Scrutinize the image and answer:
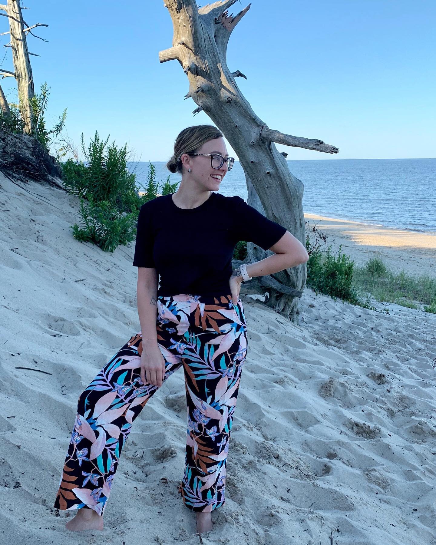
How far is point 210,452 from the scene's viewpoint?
86.4 inches

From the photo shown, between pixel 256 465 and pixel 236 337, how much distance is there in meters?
1.09

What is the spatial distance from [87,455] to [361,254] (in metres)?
13.3

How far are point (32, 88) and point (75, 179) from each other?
4231 mm

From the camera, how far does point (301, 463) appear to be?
2.86 metres

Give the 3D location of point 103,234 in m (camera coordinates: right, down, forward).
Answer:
(-1.53, -0.50, 5.89)

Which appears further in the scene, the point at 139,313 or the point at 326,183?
the point at 326,183

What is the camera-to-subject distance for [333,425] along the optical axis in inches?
134

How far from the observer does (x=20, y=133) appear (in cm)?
714

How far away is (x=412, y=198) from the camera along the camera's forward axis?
4328 centimetres

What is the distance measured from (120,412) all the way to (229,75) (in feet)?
14.0

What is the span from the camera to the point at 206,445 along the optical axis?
219 cm

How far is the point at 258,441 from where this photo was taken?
3002 millimetres

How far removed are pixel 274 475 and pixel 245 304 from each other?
3.36 meters

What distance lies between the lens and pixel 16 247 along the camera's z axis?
4.93 meters

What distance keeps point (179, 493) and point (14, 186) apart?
522 centimetres

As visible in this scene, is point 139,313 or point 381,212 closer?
point 139,313

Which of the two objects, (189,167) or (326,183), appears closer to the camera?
(189,167)

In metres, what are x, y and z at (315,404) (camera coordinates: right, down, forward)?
(0.81, 1.10, 3.64)

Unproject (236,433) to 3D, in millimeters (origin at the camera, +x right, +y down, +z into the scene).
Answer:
(132, 1121, 3070)

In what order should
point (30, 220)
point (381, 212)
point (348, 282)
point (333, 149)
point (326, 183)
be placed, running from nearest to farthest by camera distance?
point (333, 149) → point (30, 220) → point (348, 282) → point (381, 212) → point (326, 183)

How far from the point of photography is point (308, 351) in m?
4.84

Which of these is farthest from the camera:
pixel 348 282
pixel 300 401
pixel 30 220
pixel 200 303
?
pixel 348 282
